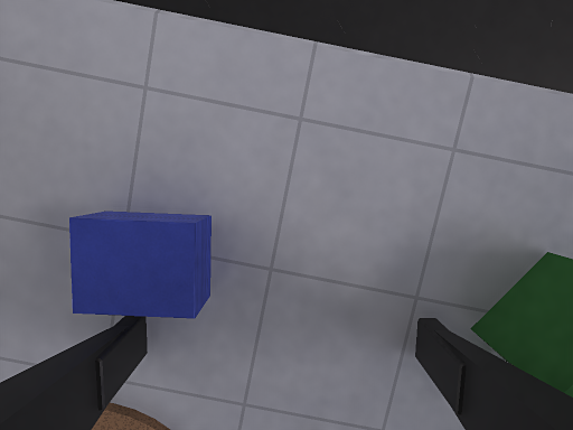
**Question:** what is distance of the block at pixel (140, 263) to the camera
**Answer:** 9.9 centimeters.

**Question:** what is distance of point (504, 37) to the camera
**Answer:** 71.6 centimeters.

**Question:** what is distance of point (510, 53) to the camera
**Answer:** 71.9 centimeters.

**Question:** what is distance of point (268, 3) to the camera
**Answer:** 71.3 centimeters.

